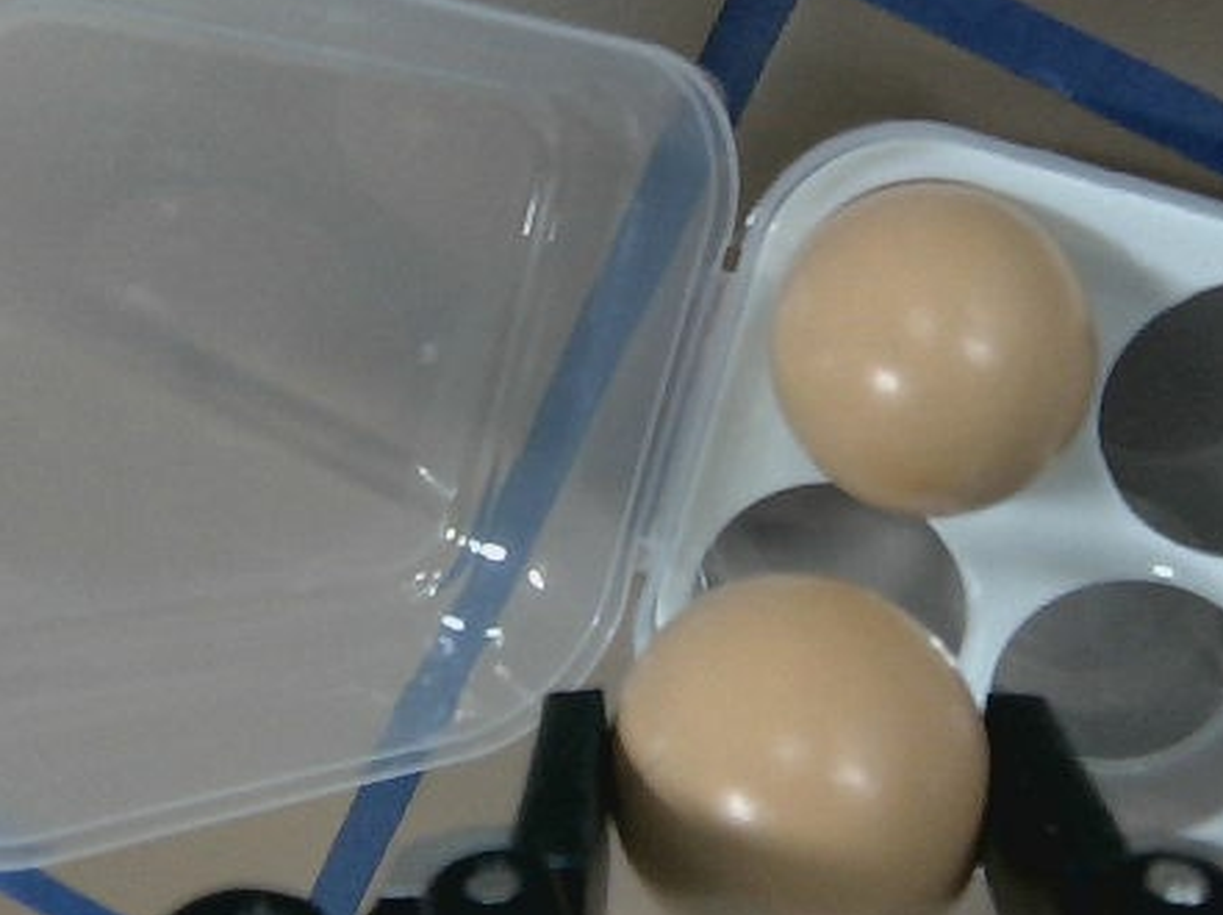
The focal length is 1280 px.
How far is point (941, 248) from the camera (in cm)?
15.8
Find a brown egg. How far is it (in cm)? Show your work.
Pixel: (933, 353)
Edge pixels: (815, 232), (1044, 462)
Span in pixels = √((1044 - 815)² + (462 - 232)²) = 325 px
True span ≈ 4.2 cm
Depth = focal length · true span / span in pixels = 1280 · 4.2 / 325 = 16.5 cm
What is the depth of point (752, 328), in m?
0.18
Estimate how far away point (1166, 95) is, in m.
0.20
